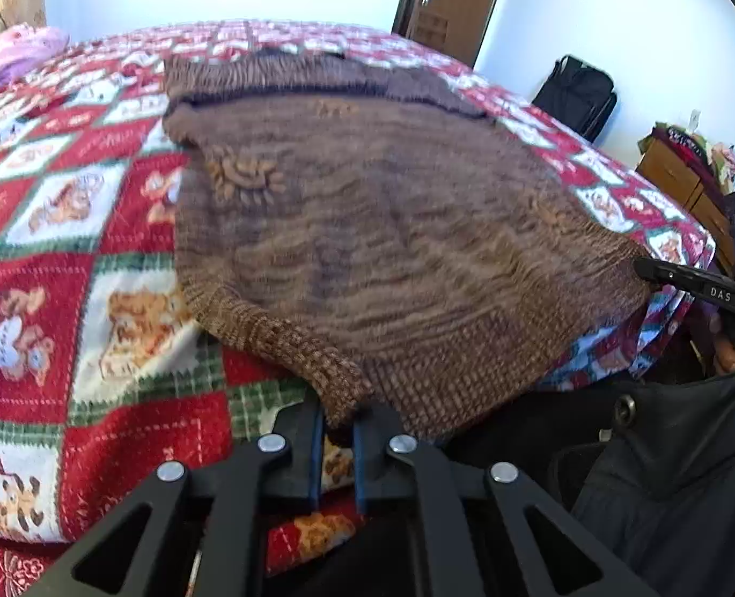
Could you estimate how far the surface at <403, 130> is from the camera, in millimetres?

Estimated at 276 millimetres.

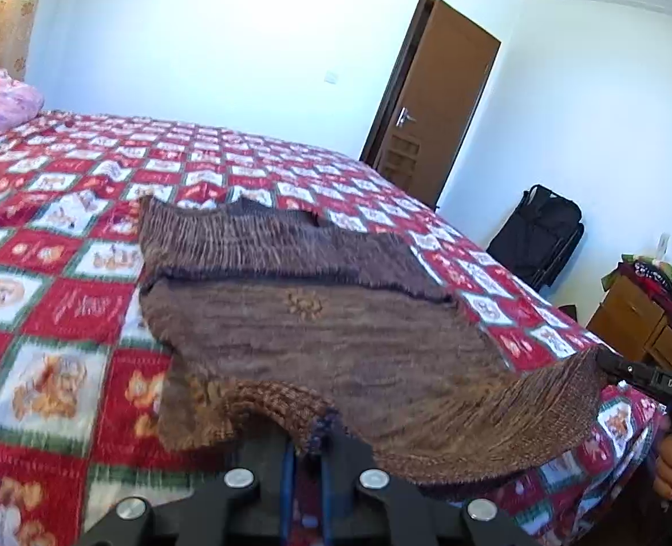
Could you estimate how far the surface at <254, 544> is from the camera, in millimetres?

Estimated at 55 millimetres.

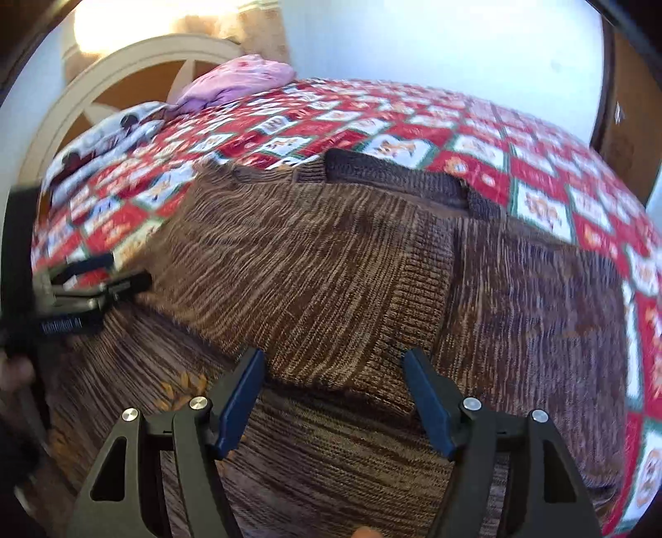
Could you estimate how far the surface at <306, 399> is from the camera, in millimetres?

Estimated at 103 millimetres.

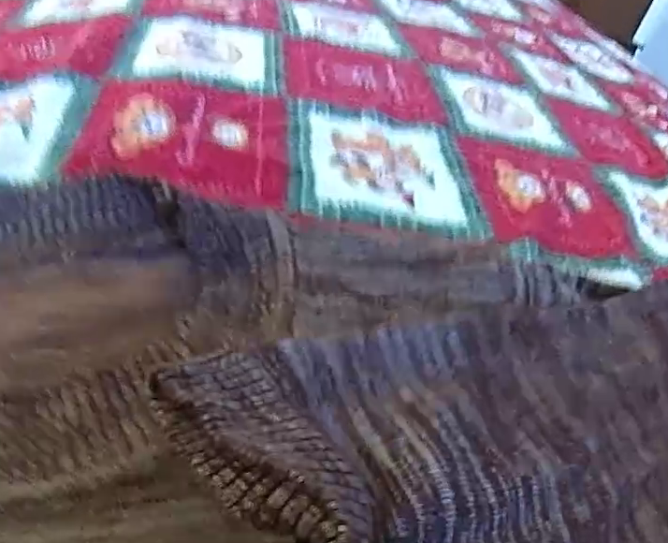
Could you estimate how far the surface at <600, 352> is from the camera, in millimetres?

Estimated at 191 millimetres.

